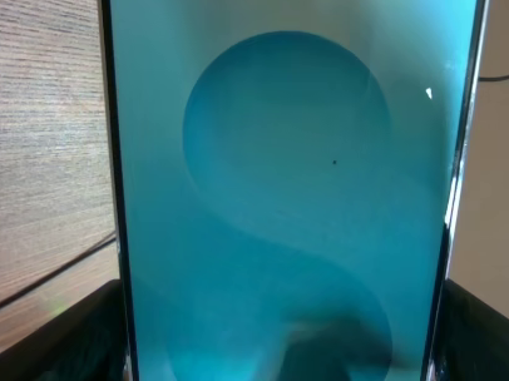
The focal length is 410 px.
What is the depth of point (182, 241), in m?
0.086
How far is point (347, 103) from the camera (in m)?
0.079
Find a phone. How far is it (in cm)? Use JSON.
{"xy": [292, 36], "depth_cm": 7.6}
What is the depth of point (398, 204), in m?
0.085
